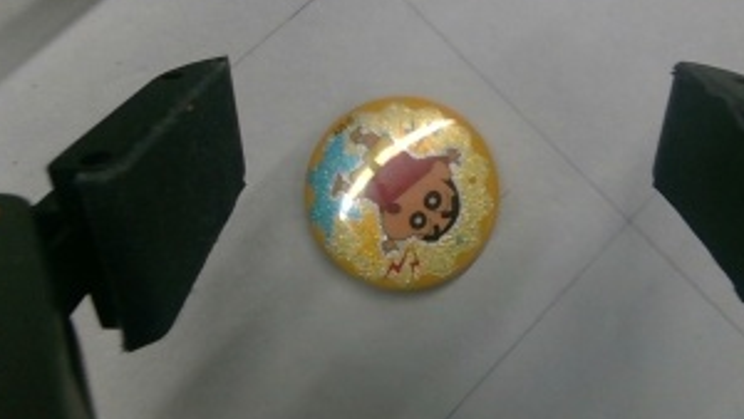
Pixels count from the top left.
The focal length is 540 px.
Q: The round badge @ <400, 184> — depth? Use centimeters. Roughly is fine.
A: Its depth is about 12 cm.
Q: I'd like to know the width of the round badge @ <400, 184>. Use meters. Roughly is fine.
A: My estimate is 0.04 m.
